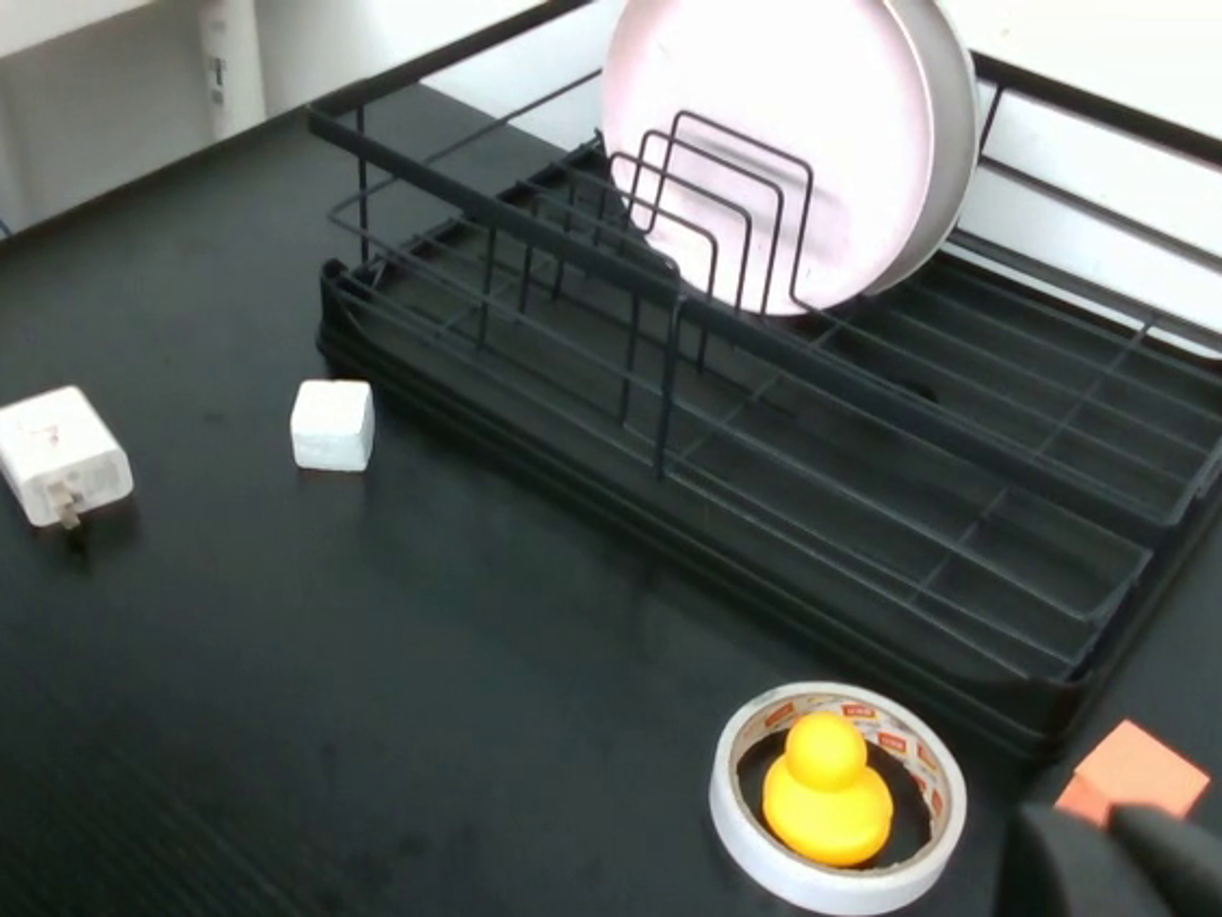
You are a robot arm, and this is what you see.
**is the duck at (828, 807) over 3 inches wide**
no

